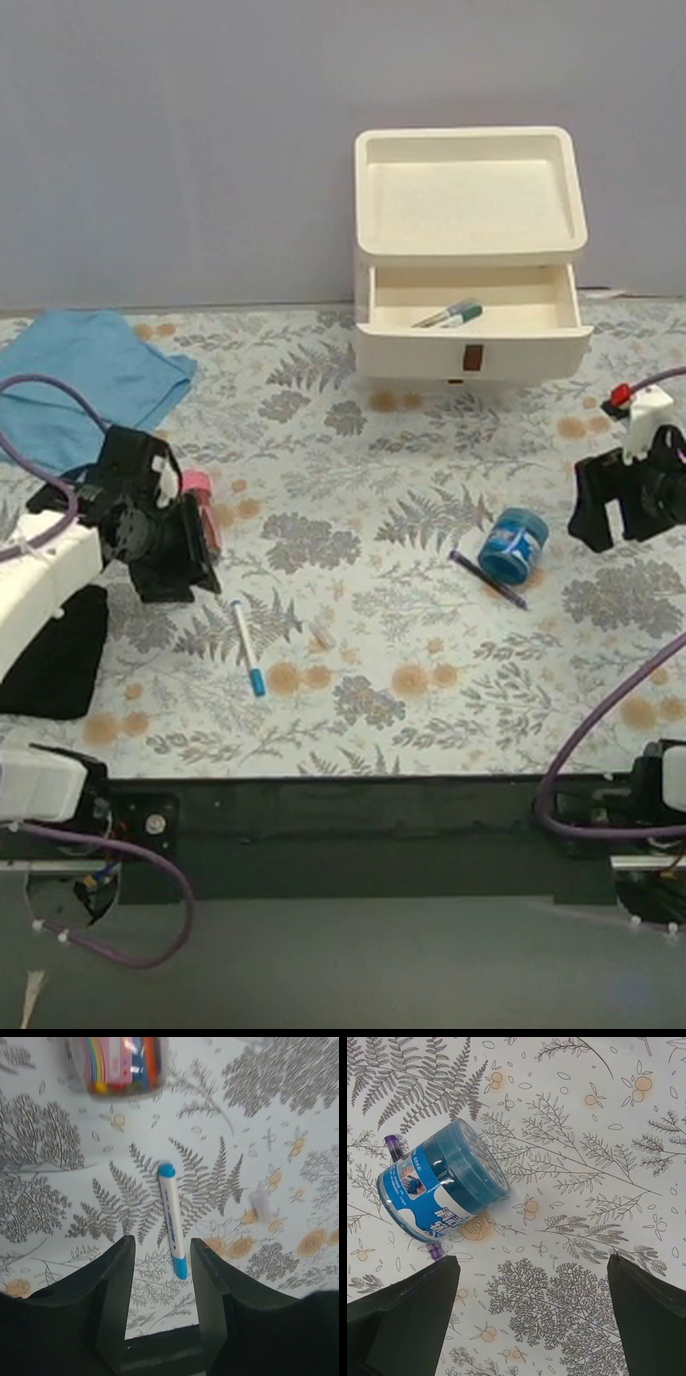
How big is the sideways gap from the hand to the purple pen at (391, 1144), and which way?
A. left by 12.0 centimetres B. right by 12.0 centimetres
A
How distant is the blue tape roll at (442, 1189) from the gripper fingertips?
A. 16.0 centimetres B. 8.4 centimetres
B
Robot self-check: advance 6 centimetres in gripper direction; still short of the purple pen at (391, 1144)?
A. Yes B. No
A
